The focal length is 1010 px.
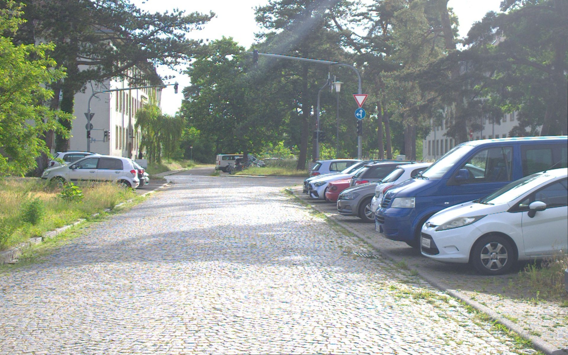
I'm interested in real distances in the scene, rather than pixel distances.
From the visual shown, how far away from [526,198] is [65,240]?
29.4 ft

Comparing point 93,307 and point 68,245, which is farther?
point 68,245

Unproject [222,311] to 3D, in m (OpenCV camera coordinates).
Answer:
(-0.58, 1.35, 10.01)

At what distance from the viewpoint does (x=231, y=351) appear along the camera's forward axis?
7.95 metres

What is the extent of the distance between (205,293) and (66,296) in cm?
154

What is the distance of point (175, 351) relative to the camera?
7.83 meters

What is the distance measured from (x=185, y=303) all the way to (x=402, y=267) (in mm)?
5645

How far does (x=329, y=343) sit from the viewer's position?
8288 mm

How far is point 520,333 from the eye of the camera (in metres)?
9.54

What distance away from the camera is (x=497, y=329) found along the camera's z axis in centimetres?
995

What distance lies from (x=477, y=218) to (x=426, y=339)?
5.57 meters

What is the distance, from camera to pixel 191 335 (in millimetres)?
8556

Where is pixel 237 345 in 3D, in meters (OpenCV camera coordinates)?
(-0.36, 1.37, 8.12)

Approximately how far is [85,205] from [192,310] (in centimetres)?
1671

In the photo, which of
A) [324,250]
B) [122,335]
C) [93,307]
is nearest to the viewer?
[122,335]

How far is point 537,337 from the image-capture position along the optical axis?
9106mm

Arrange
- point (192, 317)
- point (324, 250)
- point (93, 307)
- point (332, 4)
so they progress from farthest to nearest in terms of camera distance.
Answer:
point (332, 4), point (324, 250), point (93, 307), point (192, 317)

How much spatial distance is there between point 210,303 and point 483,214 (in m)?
5.16

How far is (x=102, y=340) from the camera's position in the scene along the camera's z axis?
8461mm

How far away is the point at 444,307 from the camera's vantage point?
11.2 metres

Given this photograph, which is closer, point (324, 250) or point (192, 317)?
point (192, 317)

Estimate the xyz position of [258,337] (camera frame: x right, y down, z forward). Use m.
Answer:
(-0.20, 1.38, 8.64)

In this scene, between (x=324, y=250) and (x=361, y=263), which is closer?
(x=361, y=263)
